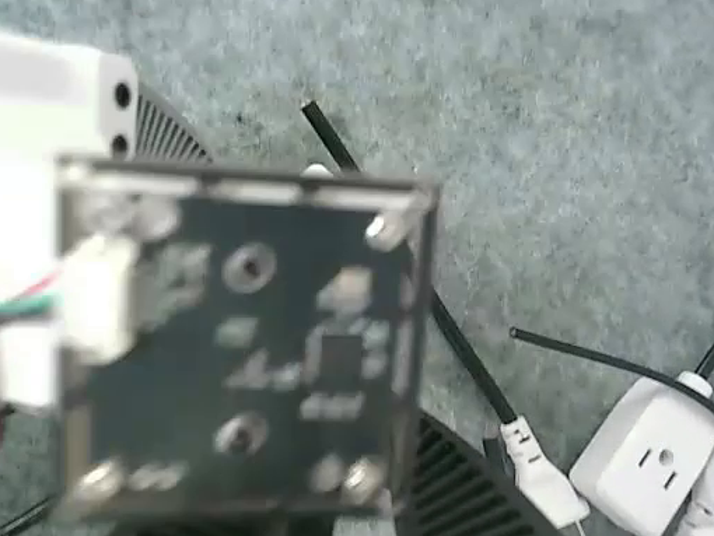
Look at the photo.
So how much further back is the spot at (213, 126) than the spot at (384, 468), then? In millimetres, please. 140mm
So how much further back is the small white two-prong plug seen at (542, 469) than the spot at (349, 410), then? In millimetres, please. 137mm
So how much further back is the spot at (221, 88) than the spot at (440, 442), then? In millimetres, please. 117mm
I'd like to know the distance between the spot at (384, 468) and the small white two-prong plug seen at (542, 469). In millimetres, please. 155mm
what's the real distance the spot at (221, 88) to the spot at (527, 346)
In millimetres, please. 141mm
